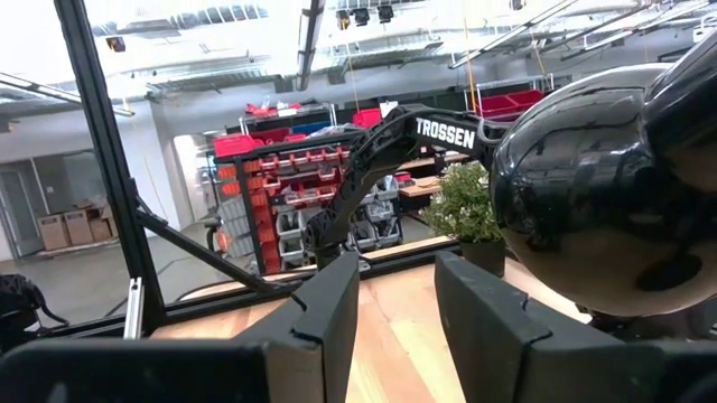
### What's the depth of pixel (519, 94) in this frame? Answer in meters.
About 4.90 meters

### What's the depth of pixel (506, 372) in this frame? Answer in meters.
About 0.06 meters

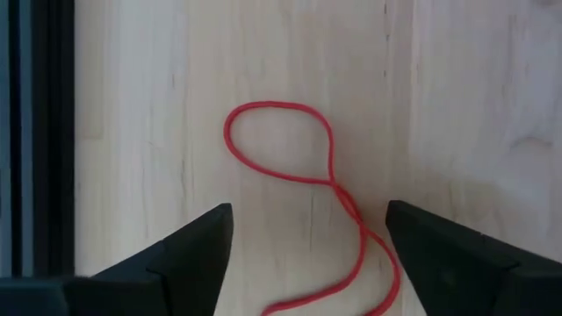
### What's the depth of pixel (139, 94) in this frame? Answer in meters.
About 0.12 meters

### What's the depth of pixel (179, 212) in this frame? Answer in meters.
About 0.12 meters

